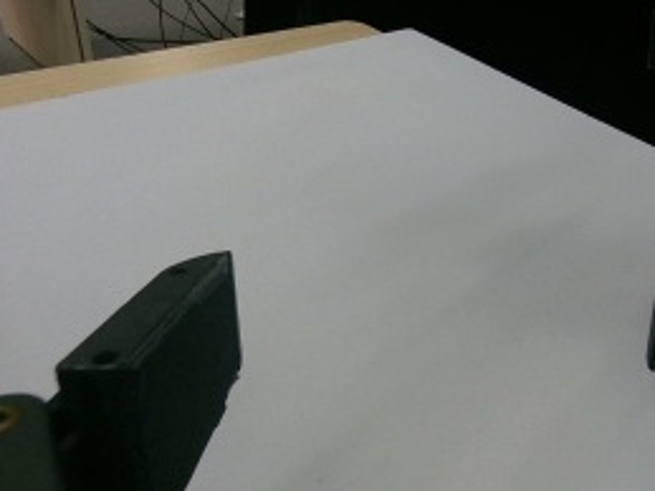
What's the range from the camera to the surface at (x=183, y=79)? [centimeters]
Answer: It's 49.1 cm away.
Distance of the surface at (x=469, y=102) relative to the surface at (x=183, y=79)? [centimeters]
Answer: Close to 26.7 cm.
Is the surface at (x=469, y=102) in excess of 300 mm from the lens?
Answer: Yes
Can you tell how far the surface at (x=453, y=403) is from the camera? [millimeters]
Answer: Maybe 258 mm.
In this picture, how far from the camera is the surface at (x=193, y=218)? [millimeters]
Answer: 346 mm from the camera.
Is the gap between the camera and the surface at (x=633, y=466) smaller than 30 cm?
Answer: Yes
